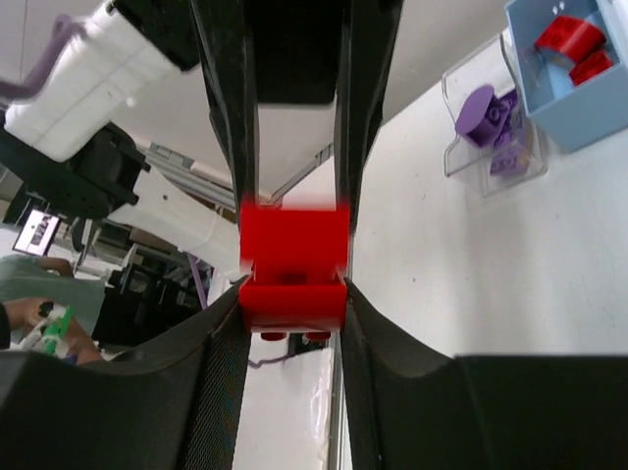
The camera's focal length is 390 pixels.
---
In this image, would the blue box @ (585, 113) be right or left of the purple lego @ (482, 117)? right
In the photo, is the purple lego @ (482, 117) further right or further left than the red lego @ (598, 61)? left
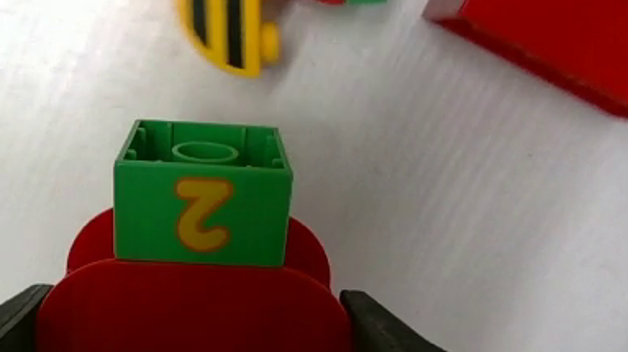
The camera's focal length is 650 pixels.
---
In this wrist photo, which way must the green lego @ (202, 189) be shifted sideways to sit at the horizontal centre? right
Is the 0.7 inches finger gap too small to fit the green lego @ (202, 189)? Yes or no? Yes
